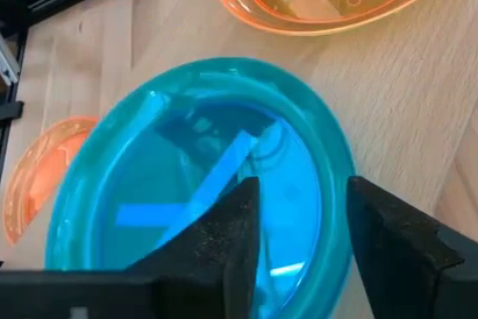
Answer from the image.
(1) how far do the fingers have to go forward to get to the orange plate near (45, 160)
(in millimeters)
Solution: 311
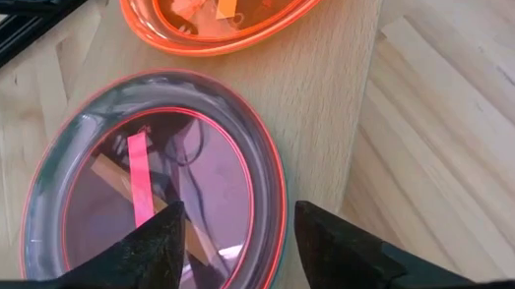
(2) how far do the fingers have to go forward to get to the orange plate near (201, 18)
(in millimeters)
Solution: 128
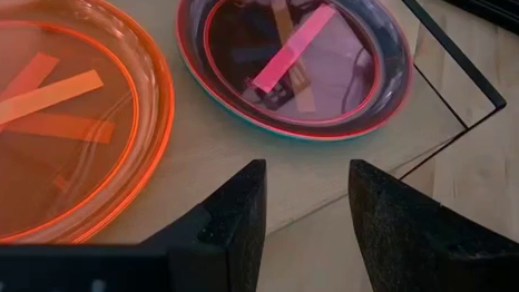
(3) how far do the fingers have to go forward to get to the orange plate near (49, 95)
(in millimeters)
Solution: 78
